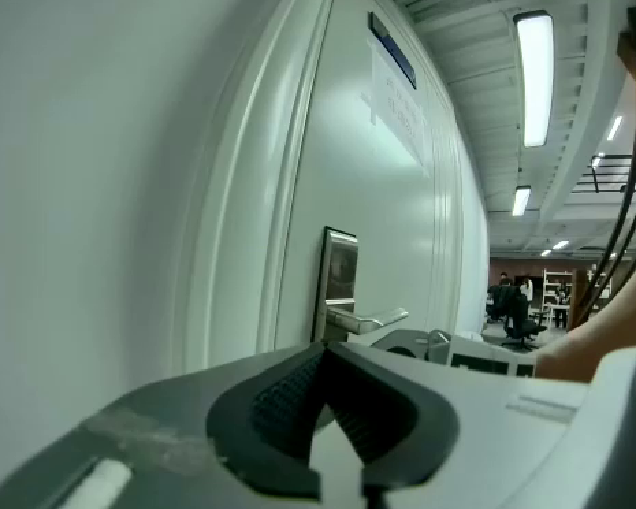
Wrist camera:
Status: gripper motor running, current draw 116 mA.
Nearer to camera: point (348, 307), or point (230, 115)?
Point (230, 115)
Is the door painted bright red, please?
No, the door is not bright red.
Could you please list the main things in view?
Door, handle, paper sign, ceiling lights, office chair, gripper.
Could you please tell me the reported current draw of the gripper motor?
116 mA.
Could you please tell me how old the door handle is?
I'm sorry, but the photo can't show how old the door handle is.
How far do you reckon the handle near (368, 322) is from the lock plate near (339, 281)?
0.070 m
